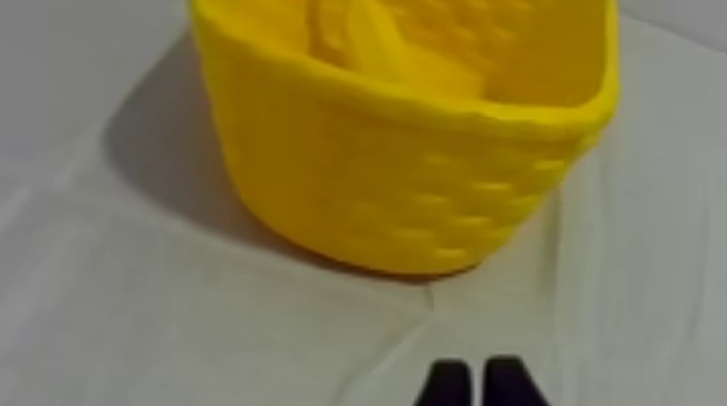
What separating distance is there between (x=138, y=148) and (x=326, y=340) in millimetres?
155

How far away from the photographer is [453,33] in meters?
0.505

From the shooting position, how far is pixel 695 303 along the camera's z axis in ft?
1.314

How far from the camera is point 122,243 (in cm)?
36.2

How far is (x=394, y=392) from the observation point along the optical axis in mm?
327

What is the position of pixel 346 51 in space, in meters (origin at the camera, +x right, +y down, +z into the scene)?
(-0.012, -0.095, 0.488)

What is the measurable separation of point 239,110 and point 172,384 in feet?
0.385

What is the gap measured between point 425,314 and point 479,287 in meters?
0.035

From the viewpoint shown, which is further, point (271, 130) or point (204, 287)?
point (204, 287)

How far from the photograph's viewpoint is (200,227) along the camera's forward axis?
37.8 cm

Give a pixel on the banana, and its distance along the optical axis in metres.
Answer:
(370, 37), 0.500 metres

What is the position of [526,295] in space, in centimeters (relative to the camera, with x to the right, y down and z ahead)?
(8.1, 4.7, 38.4)

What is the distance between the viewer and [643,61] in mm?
598

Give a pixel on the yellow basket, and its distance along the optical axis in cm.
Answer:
[392,162], 31.1 cm

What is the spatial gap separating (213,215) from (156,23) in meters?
0.182

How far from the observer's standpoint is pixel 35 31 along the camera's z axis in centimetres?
47.4

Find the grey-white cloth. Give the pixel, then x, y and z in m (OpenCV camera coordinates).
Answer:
(31, 386), at (-0.139, 0.073, 0.296)

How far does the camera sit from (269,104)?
309 millimetres

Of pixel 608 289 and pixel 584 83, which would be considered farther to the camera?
pixel 608 289

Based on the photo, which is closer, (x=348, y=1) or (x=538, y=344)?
(x=538, y=344)
